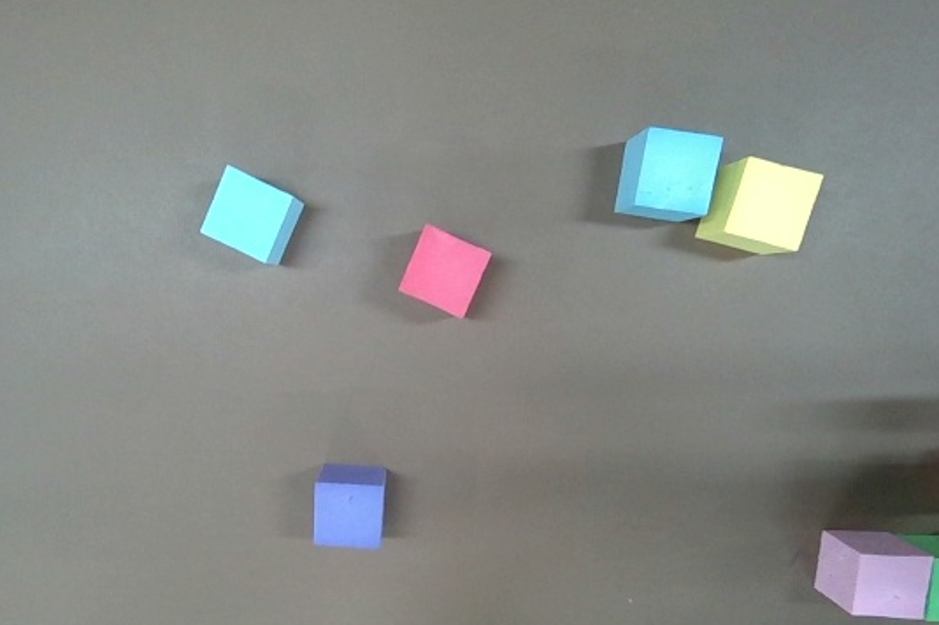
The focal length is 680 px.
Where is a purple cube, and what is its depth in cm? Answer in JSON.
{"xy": [350, 495], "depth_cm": 60.1}
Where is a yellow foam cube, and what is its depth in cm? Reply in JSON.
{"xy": [762, 202], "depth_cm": 53.8}
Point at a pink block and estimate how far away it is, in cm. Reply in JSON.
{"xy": [446, 267], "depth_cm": 55.8}
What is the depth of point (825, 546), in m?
0.64
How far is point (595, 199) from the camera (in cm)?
60.2
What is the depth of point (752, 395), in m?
0.63
